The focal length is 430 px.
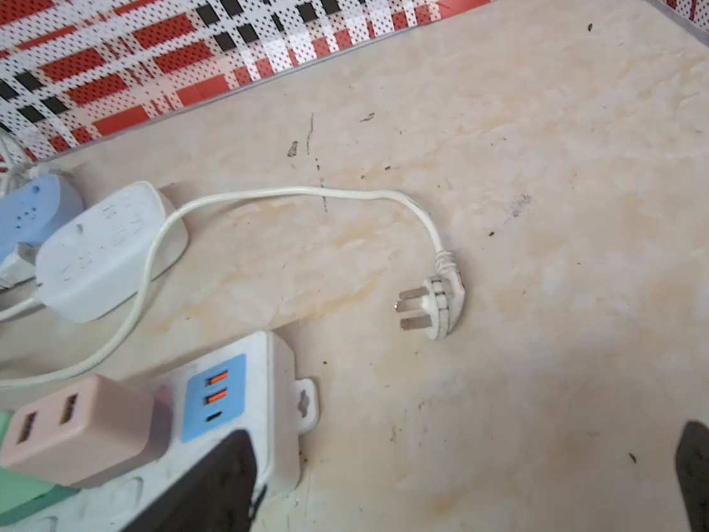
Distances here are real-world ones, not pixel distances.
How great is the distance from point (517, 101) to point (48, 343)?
405 mm

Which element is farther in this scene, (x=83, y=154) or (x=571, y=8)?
(x=83, y=154)

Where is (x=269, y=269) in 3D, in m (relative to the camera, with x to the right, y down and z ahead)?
(-0.057, 0.001, 0.340)

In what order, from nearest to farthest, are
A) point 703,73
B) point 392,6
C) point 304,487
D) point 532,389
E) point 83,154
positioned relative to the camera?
1. point 532,389
2. point 304,487
3. point 703,73
4. point 392,6
5. point 83,154

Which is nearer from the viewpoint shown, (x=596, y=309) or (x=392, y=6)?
(x=596, y=309)

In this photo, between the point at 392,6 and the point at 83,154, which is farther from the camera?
the point at 83,154

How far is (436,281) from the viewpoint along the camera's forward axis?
239 millimetres

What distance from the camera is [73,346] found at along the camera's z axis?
0.38 m

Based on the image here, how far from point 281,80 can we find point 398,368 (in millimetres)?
391

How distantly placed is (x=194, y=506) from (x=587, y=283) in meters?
0.21

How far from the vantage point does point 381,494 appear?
0.720 ft

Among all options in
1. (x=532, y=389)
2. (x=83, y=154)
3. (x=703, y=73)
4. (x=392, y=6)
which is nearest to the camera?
(x=532, y=389)

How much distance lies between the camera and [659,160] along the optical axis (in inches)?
9.62

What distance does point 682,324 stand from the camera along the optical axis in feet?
0.63

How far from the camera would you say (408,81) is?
1.368ft

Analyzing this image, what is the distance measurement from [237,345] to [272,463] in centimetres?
6.9

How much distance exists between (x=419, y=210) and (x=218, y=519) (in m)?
0.22

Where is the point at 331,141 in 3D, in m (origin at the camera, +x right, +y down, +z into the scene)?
(-0.019, -0.111, 0.408)

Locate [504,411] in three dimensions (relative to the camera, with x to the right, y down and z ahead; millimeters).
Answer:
(76, 68, 212)

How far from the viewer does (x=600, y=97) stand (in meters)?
0.30

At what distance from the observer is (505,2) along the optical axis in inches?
17.28

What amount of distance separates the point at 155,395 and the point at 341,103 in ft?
0.95

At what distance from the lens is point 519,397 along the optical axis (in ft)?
0.69
